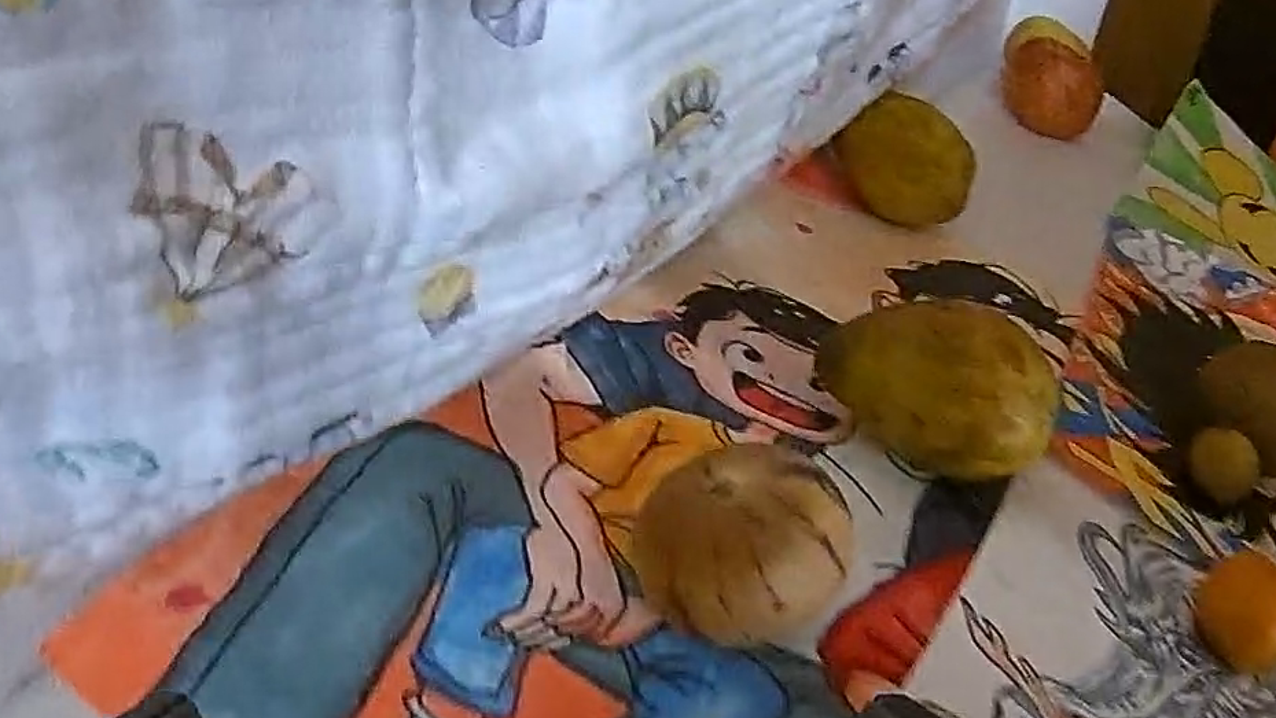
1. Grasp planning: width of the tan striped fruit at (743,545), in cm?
4.8
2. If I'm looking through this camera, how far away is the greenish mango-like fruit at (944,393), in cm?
26.7
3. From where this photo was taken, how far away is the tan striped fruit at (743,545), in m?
0.211
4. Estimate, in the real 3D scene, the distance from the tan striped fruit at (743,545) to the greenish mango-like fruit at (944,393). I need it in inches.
3.8
